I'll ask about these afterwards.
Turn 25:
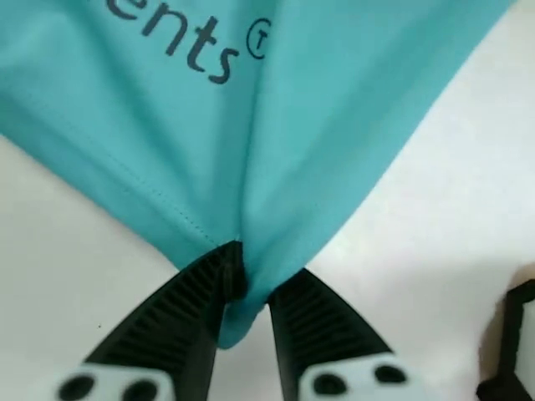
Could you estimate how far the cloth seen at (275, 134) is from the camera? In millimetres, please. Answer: Approximately 146 mm.
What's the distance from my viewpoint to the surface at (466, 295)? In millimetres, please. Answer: Approximately 183 mm.
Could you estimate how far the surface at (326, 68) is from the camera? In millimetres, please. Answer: Approximately 146 mm.
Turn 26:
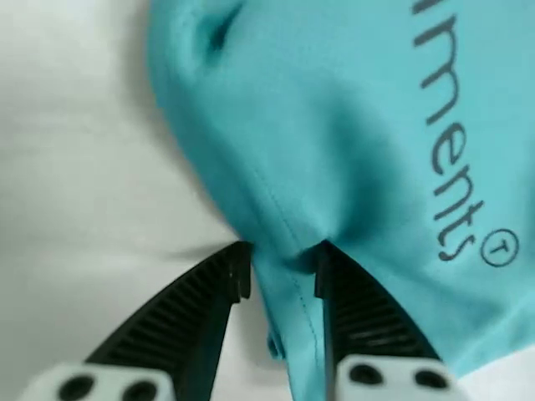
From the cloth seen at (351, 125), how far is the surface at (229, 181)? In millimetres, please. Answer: Approximately 37 mm.
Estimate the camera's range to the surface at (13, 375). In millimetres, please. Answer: Approximately 148 mm.
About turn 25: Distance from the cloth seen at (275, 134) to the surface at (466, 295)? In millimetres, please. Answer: Approximately 122 mm.
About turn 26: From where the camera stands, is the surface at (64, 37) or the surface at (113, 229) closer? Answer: The surface at (64, 37).
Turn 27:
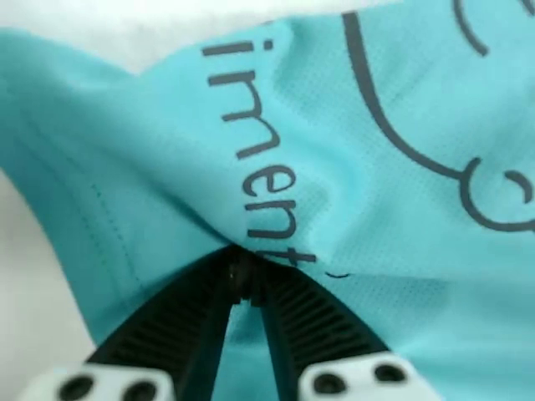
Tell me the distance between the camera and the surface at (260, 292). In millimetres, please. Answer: Approximately 111 mm.
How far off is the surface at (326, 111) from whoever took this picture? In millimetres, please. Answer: Approximately 101 mm.
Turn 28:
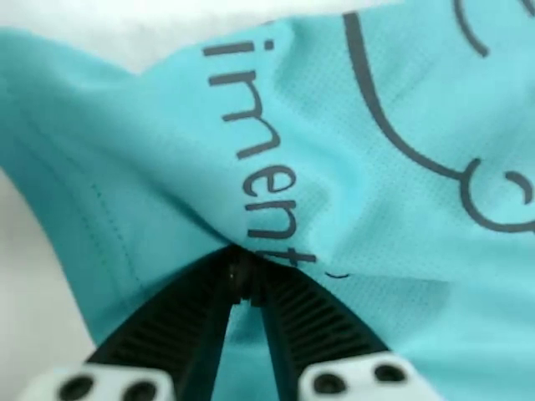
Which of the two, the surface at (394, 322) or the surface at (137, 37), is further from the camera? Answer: The surface at (394, 322).
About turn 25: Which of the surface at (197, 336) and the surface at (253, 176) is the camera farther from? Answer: The surface at (253, 176).
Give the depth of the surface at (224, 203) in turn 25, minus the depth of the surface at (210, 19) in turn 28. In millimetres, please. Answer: 71 mm.
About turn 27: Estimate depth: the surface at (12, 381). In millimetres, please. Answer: Approximately 139 mm.
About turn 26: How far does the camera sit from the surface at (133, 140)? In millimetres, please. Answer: Approximately 100 mm.
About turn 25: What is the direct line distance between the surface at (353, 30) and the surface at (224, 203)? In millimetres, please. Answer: Approximately 84 mm.
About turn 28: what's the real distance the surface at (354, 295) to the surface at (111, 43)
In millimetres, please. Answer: Approximately 101 mm.
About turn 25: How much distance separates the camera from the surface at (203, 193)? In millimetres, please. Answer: Approximately 160 mm.
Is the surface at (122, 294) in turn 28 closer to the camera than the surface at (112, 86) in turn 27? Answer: No.
